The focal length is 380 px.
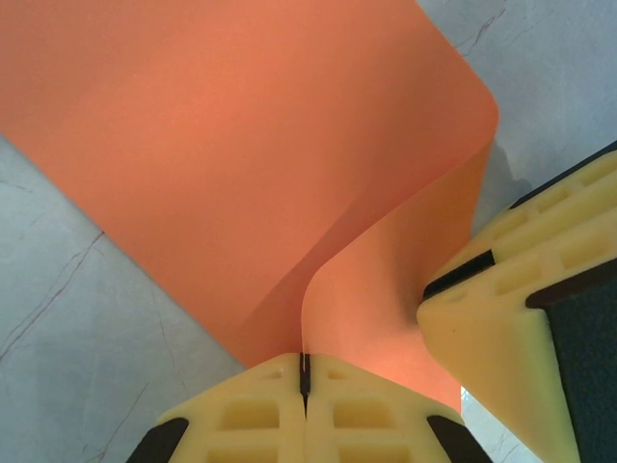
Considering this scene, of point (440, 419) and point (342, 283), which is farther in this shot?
point (342, 283)

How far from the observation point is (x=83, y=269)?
3.10 inches

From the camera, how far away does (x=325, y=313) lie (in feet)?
0.314

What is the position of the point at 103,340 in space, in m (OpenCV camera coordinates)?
(-0.043, 0.023, 0.080)

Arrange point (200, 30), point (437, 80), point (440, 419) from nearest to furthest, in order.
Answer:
1. point (440, 419)
2. point (200, 30)
3. point (437, 80)

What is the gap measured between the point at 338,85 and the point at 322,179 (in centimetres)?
2.5

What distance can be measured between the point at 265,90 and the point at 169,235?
0.041 metres

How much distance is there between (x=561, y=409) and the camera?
63 millimetres

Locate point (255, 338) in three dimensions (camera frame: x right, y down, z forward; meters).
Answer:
(-0.011, 0.025, 0.092)

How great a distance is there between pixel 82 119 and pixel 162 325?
4.7 cm

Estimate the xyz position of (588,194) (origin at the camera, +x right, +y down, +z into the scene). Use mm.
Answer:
(63, -8, 82)

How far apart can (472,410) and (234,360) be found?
0.253 ft

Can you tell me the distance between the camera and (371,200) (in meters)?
0.101

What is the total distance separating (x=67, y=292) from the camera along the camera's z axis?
0.255 ft

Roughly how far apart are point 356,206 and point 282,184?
0.021 metres

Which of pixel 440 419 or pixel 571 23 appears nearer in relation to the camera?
pixel 440 419

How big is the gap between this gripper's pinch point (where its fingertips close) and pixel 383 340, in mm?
23

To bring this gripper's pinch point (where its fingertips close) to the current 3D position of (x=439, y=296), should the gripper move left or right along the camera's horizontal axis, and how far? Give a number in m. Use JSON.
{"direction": "right", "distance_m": 0.032}

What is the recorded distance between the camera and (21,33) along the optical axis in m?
0.074

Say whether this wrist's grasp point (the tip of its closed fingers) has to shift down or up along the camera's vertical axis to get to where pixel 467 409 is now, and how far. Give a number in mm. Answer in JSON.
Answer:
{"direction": "down", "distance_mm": 19}

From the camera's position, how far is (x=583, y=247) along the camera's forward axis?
0.068 m

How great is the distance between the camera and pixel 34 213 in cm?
7.5

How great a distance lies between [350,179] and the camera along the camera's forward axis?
0.323 feet

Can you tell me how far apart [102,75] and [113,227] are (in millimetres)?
32

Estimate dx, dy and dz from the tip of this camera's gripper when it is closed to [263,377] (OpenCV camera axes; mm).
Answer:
(-9, -6, -16)

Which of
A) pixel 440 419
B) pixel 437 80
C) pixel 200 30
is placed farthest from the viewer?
pixel 437 80

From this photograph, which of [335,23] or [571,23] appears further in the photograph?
[571,23]
